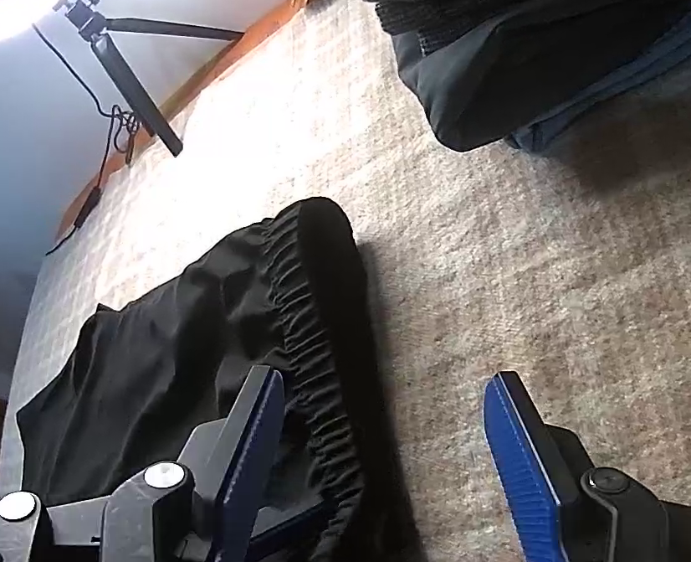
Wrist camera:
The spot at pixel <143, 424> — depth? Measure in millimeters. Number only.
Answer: 317
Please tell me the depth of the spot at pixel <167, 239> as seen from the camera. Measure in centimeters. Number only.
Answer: 42.4
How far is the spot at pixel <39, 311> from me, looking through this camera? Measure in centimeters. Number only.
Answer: 66.5
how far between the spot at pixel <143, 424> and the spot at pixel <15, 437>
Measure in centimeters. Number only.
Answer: 40.8
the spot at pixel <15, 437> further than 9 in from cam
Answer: Yes
